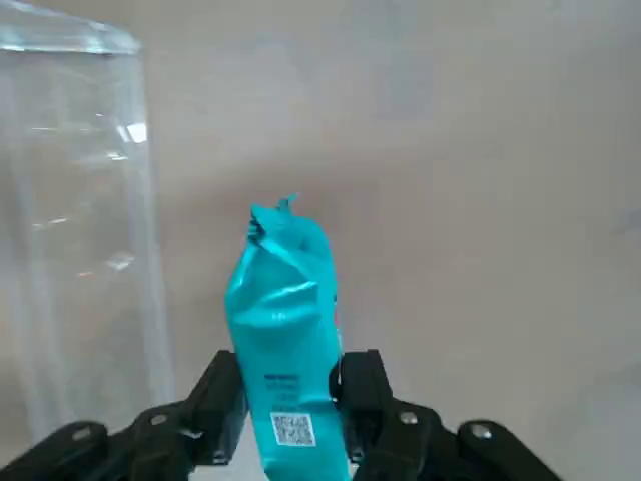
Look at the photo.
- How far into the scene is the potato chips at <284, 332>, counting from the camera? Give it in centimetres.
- The potato chips at <284, 332> sits about 11.5 cm away.
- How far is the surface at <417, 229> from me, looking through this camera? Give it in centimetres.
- About 28.9 cm from the camera.
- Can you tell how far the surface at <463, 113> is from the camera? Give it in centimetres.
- 27.3 cm or so.
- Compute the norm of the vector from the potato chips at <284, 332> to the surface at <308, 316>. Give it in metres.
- Around 0.009 m, point to point.
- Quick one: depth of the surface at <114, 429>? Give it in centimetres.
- That's 28.9 cm.
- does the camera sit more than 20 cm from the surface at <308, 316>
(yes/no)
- no
